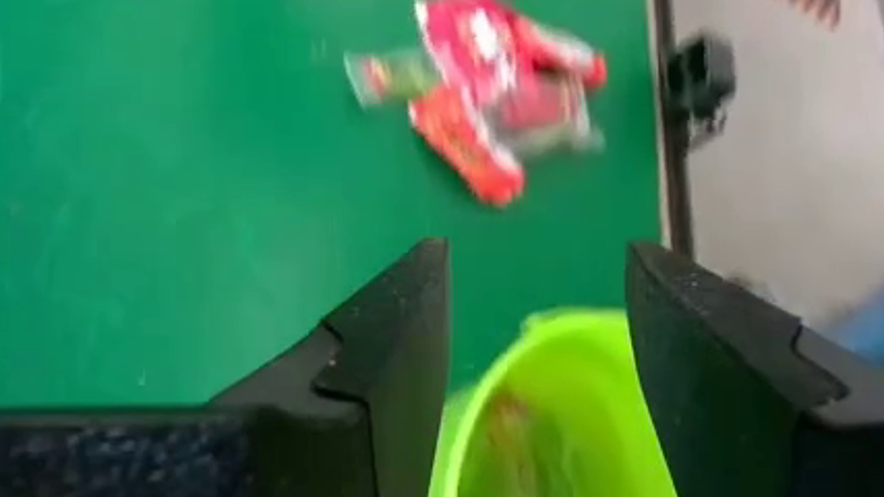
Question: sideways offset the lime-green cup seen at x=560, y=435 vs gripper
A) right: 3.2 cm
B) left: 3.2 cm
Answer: A

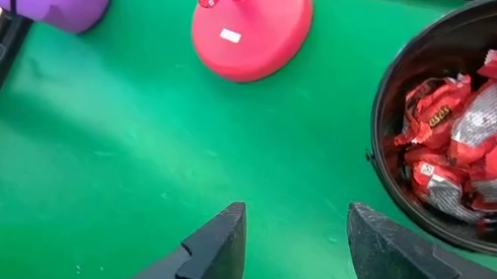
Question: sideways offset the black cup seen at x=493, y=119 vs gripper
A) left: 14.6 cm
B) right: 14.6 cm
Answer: B

